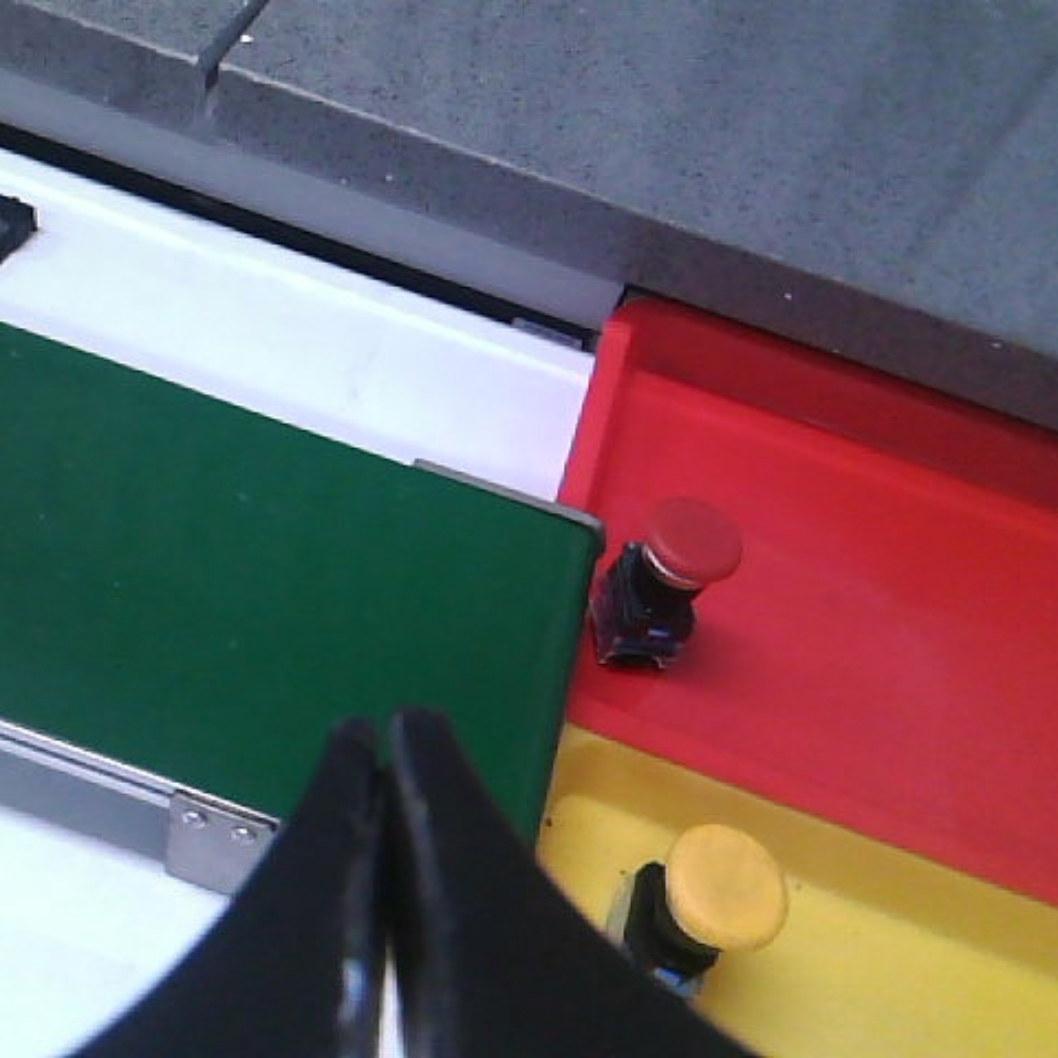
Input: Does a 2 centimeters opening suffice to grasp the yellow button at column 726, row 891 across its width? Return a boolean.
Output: False
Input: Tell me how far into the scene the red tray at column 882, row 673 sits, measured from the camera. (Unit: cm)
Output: Approximately 48.2 centimeters.
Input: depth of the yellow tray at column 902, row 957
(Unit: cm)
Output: Roughly 40.4 centimeters from the viewpoint.
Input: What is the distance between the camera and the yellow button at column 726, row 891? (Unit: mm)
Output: The camera is 329 millimeters from the yellow button at column 726, row 891.
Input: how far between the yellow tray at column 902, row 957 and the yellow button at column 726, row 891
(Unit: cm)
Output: Best guess: 12.7 centimeters.
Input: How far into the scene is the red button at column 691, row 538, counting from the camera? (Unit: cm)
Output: It's about 40.6 centimeters away.
